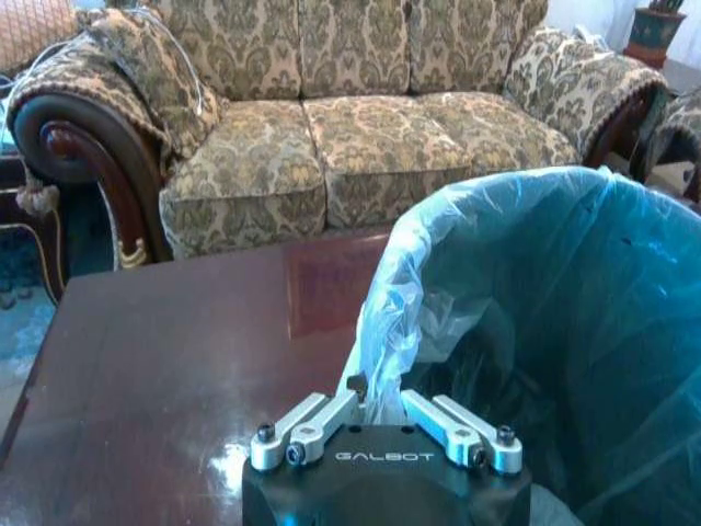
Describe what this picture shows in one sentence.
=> A robot gripper is at the edge of a bin lined with a translucent plastic bag, next to a dark, glossy wooden table with a patterned sofa behind it.
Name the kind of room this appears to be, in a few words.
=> A living room
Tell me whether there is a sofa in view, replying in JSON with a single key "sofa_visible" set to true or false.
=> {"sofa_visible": true}
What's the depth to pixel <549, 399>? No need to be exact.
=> Approximately 0.31 m.
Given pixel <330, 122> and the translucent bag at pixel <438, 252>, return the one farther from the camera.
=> Pixel <330, 122>.
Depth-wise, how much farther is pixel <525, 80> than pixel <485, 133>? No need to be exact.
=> Something like 0.28 m.
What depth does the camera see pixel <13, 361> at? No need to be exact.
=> Somewhere near 1.20 m.
